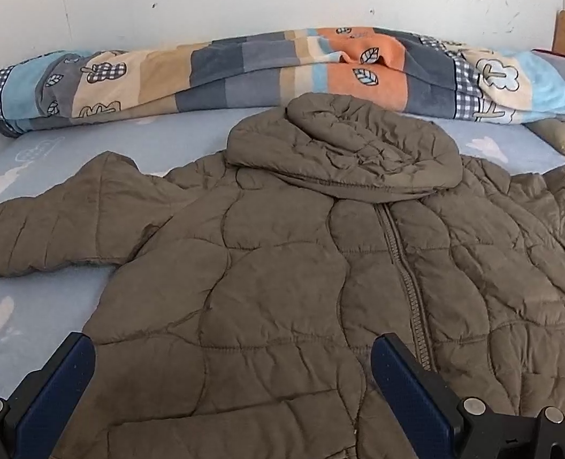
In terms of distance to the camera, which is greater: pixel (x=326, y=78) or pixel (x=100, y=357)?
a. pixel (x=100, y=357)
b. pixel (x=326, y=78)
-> b
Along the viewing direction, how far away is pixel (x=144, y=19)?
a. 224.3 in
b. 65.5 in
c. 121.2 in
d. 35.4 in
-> d
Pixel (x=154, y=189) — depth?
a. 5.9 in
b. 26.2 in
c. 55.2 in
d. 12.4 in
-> d
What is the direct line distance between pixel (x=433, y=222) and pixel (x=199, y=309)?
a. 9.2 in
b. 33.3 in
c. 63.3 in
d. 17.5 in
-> a
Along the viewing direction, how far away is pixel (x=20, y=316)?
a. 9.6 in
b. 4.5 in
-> a
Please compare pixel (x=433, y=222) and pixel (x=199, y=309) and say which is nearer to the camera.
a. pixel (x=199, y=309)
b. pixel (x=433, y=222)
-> a
